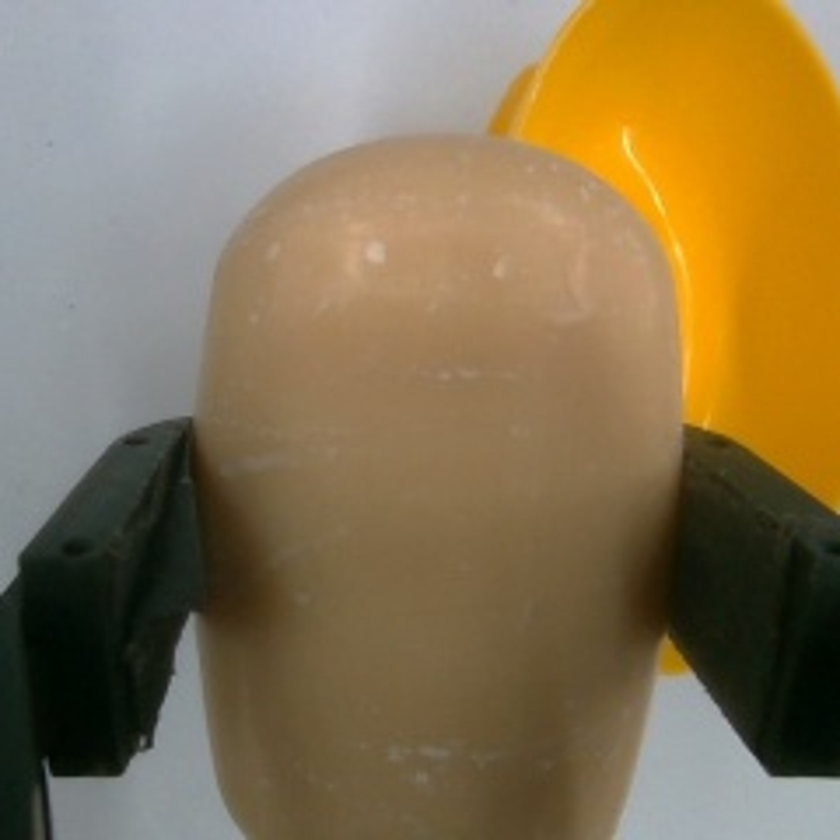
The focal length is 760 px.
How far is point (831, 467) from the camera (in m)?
0.152
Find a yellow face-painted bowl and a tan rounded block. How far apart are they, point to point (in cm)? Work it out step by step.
Yellow face-painted bowl: pixel (677, 96), depth: about 15.2 cm
Tan rounded block: pixel (442, 393), depth: about 7.1 cm
Difference across the image: about 8.5 cm
Depth difference = 15.2 - 7.1 = 8.1 cm
Total distance = sqrt(difference across the image^2 + depth difference^2) = sqrt(8.5^2 + 8.1^2) = 11.7 cm
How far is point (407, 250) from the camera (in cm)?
6.9
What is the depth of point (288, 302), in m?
0.073
